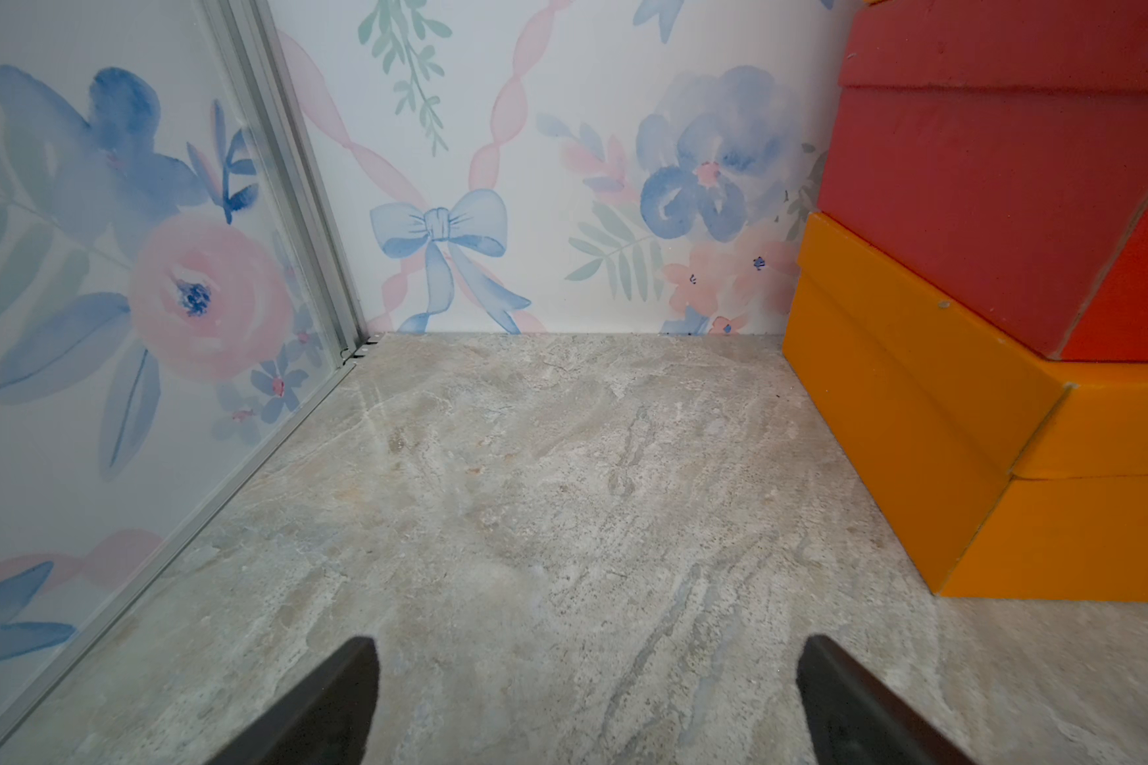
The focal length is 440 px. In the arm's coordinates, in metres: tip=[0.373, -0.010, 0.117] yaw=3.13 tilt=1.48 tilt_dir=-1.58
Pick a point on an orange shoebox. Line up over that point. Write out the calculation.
Orange shoebox: pixel (1045, 478)
Going straight down, the gripper lands: below the picture
Gap right in the picture: about 0.177 m
Gap up in the picture: about 0.079 m
Picture right, in the arm's axes = (cos(yaw), sin(yaw)) = (cos(3.13), sin(3.13)) = (-1.000, 0.012)
Picture up, in the arm's axes = (-sin(yaw), cos(yaw)) = (-0.012, -1.000)
Move = gap right * picture right + gap up * picture up = 0.177 * (-1.000, 0.012) + 0.079 * (-0.012, -1.000) = (-0.178, -0.077) m
New position = tip + move = (0.373, -0.010) + (-0.178, -0.077) = (0.195, -0.087) m
Length of the move = sqrt((-0.178)^2 + (-0.077)^2) = 0.194 m
Lined up before moving (within 0.02 m)? 0.194 >= 0.02, so no
